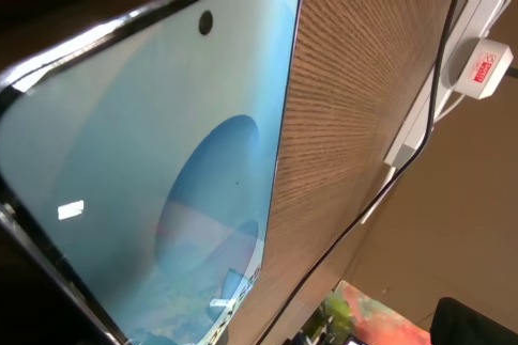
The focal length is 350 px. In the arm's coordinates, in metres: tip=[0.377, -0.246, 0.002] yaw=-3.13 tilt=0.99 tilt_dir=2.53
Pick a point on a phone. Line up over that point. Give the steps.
Phone: pixel (163, 181)
Spot straight below the gripper: (195, 248)
Gap right in the picture ≈ -0.001 m
Gap up in the picture ≈ 0.035 m
Picture right, in the arm's axes = (cos(yaw), sin(yaw)) = (cos(-3.13), sin(-3.13)) = (-1.000, -0.012)
Picture up, in the arm's axes = (-sin(yaw), cos(yaw)) = (0.012, -1.000)
Move = gap right × picture right + gap up × picture up = -0.001 × (-1.000, -0.012) + 0.035 × (0.012, -1.000) = (0.001, -0.035) m
New position = tip + move = (0.377, -0.246) + (0.001, -0.035) = (0.378, -0.281) m
Distance to move = √(0.001² + (-0.035)²) = 0.035 m
Lined up to begin with (within 0.02 m)? 0.035 ≥ 0.02, so no
